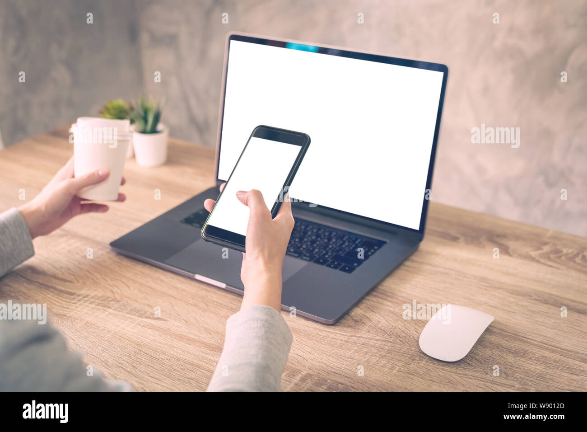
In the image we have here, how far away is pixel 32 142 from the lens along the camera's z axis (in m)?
1.46

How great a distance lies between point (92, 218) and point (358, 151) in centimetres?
56

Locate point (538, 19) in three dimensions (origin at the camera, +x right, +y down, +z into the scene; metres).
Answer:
(0.78, -0.62, 1.67)

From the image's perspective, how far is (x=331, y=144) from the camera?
3.34 ft

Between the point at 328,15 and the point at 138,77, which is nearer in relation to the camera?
the point at 328,15

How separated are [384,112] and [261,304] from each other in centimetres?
47

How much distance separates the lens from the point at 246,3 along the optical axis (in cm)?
213

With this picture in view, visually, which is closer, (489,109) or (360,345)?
(360,345)

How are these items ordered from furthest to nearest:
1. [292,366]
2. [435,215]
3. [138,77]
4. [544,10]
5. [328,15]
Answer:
[138,77]
[328,15]
[544,10]
[435,215]
[292,366]

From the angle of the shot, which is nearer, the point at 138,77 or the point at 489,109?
the point at 489,109

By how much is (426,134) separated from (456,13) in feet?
3.48

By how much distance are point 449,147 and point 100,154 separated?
4.59ft

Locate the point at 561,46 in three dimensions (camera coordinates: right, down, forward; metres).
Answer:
(0.84, -0.53, 1.65)

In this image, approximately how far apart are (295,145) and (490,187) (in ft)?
4.19

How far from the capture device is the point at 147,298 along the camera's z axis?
84 centimetres

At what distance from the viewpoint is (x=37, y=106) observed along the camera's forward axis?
2006 millimetres

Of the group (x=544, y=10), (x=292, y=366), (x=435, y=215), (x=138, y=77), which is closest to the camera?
(x=292, y=366)

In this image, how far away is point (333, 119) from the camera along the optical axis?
1.01 metres

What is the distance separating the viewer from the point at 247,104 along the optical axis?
43.1 inches

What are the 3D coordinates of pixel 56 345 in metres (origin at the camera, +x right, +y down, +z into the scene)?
(-0.21, 0.11, 0.46)

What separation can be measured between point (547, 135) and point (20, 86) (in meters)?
1.87

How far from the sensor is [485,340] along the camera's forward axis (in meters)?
0.77

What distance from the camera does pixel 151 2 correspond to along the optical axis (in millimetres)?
2303
